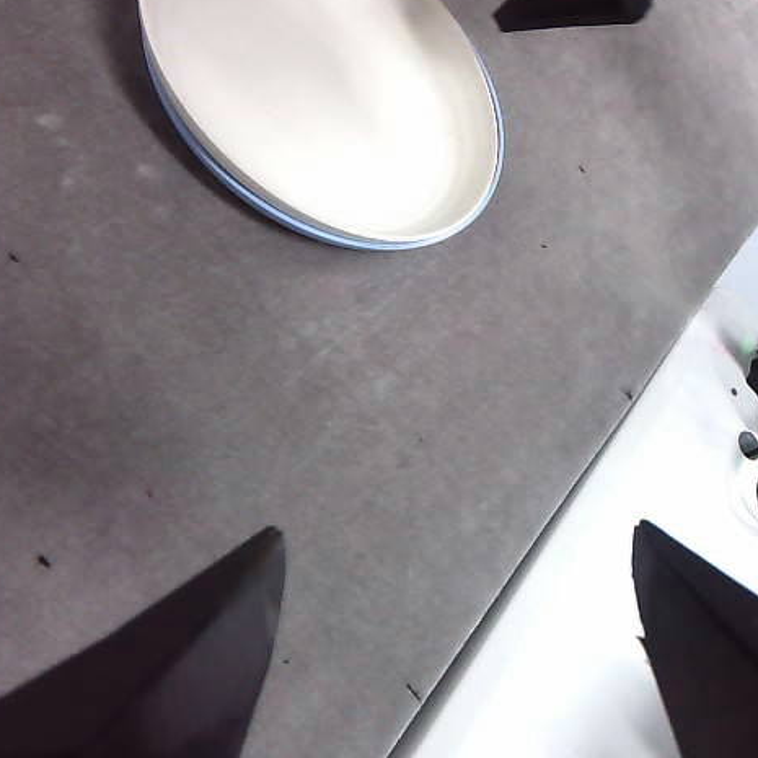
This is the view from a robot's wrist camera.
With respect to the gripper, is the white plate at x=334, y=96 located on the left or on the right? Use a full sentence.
Measured against the claw, the white plate at x=334, y=96 lies left.
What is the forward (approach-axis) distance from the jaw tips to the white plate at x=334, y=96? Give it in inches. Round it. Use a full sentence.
Ignoring sideways offset, the white plate at x=334, y=96 is ahead of the fingertips along the gripper's axis by 13 inches.
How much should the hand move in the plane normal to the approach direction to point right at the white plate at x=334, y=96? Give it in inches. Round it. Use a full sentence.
To center the white plate at x=334, y=96 on the tool axis, the gripper moves 3 inches left and 3 inches up.
